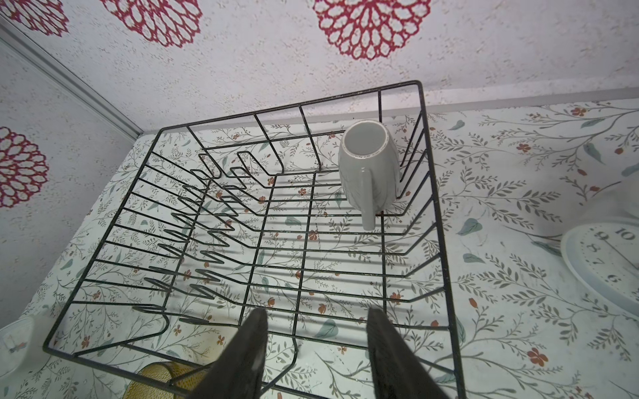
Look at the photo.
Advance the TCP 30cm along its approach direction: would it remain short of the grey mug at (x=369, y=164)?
Nope.
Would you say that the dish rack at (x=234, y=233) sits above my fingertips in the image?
Yep.
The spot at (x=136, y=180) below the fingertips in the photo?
Nope.
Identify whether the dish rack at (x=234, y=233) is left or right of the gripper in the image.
Left.
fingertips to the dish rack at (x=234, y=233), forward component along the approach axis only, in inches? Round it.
About 11in.
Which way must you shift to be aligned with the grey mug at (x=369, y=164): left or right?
Right.
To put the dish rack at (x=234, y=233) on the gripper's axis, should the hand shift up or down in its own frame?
Down.
